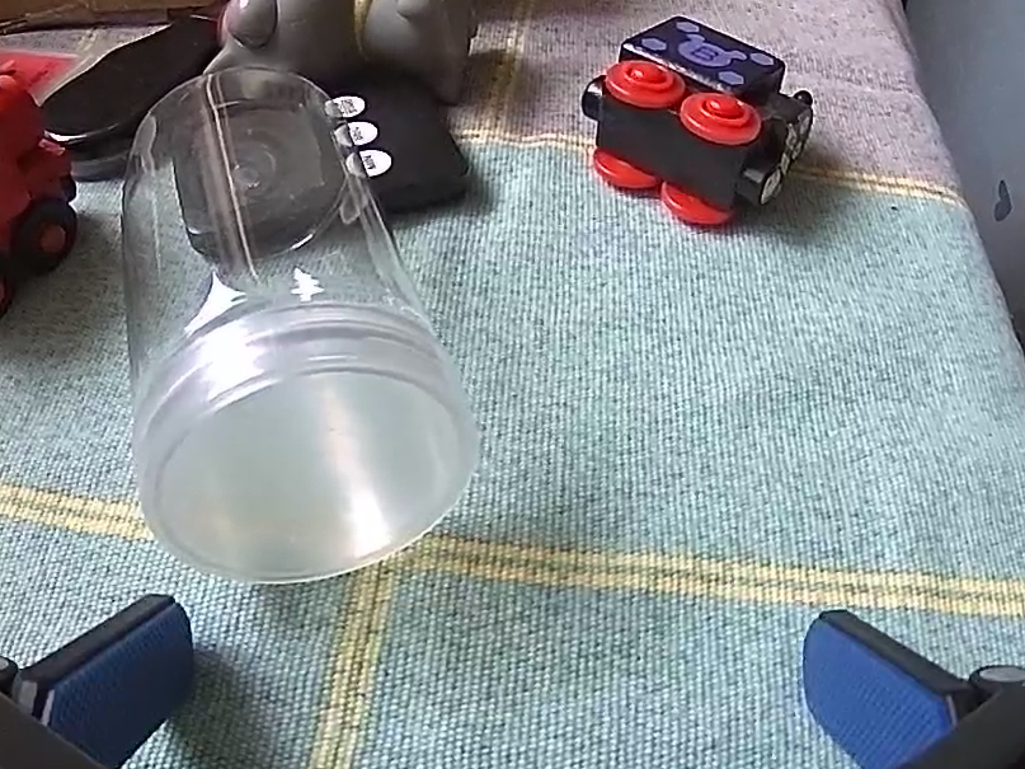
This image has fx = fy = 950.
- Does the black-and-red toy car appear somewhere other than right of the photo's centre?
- no
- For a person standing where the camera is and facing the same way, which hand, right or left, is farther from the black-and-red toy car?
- left
